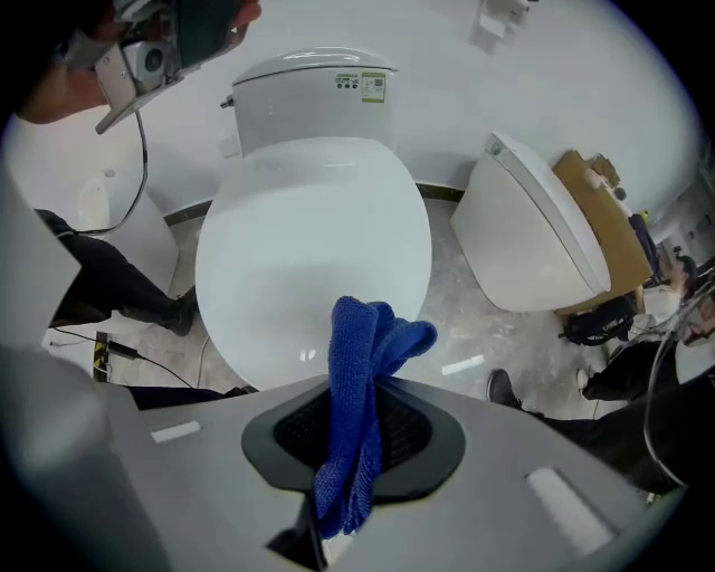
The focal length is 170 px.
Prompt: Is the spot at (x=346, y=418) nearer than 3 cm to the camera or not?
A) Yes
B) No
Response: B)

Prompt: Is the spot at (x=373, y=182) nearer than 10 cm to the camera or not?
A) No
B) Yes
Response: A)

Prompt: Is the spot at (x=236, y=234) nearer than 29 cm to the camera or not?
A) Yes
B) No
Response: A)

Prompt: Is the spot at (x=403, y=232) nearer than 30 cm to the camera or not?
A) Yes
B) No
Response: A)

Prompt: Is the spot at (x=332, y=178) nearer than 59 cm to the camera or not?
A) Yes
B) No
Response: A)

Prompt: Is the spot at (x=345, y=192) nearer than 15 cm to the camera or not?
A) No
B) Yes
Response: A)

